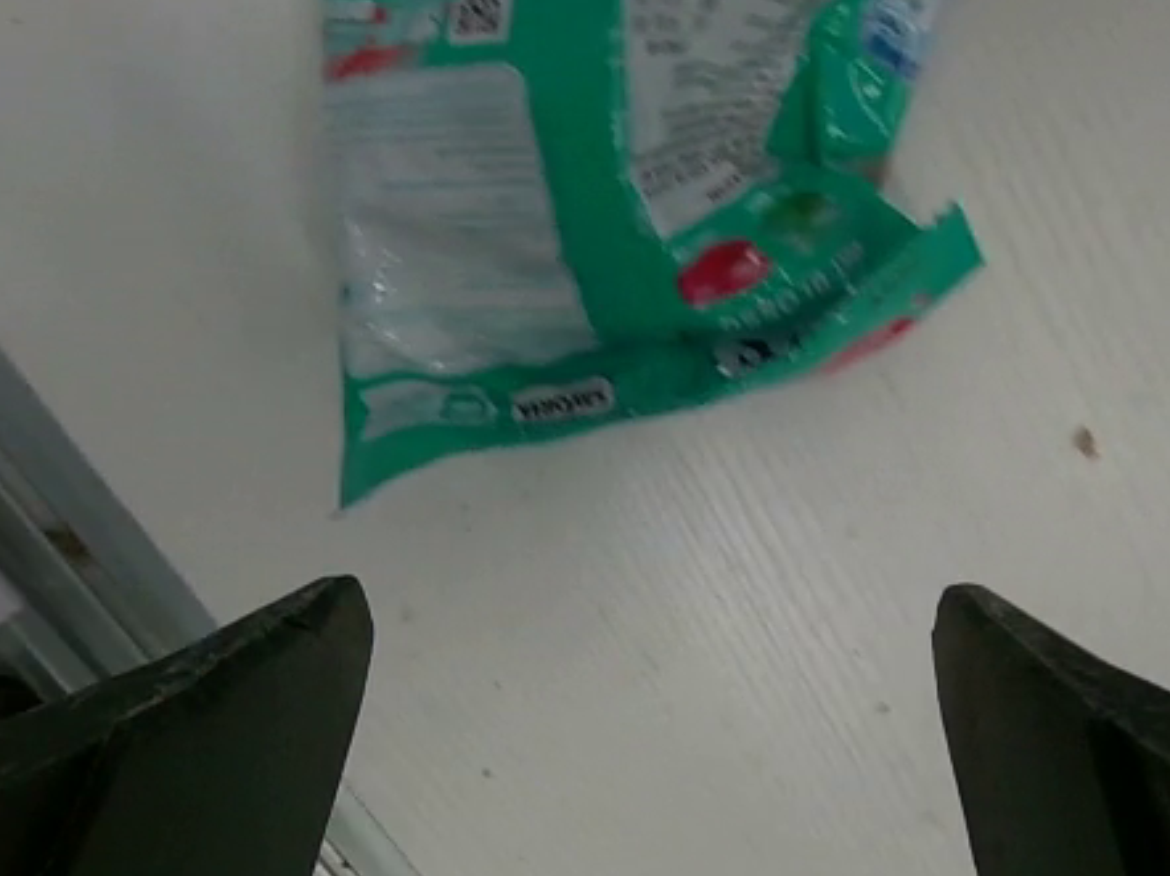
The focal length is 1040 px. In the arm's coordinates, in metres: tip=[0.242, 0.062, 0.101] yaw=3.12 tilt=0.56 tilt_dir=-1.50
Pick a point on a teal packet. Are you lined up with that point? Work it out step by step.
Teal packet: at (626, 67)
Spot straight below the gripper: (686, 438)
Gap right in the picture ≈ -0.007 m
Gap up in the picture ≈ 0.074 m
Picture right, in the arm's axes = (cos(yaw), sin(yaw)) = (cos(3.12), sin(3.12)) = (-1.000, 0.022)
Picture up, in the arm's axes = (-sin(yaw), cos(yaw)) = (-0.022, -1.000)
Move = gap right * picture right + gap up * picture up = -0.007 * (-1.000, 0.022) + 0.074 * (-0.022, -1.000) = (0.005, -0.074) m
Goal = tip + move = (0.242, 0.062) + (0.005, -0.074) = (0.247, -0.012) m
Length of the move = sqrt(0.005^2 + (-0.074)^2) = 0.074 m
Lined up (within 0.02 m)? 0.074 >= 0.02, so no
